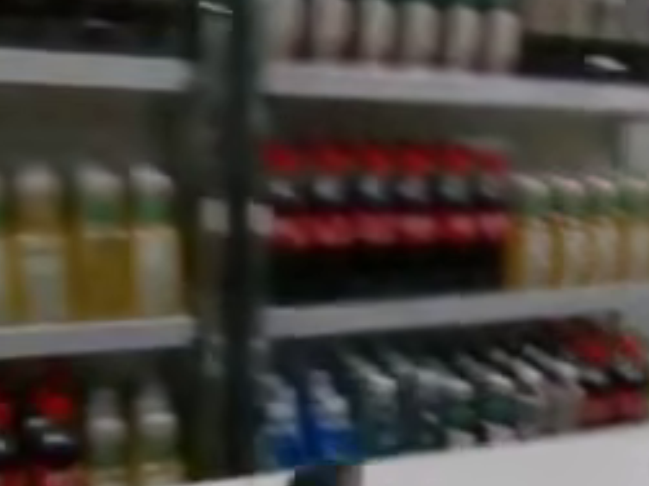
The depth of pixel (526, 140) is 5.8 feet.
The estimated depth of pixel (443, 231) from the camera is 4.5 feet.
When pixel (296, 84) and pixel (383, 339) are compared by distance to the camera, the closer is pixel (296, 84).
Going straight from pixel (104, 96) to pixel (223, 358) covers 1.8 feet.
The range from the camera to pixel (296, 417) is 4.4 feet.
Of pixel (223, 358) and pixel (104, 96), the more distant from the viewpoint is pixel (104, 96).
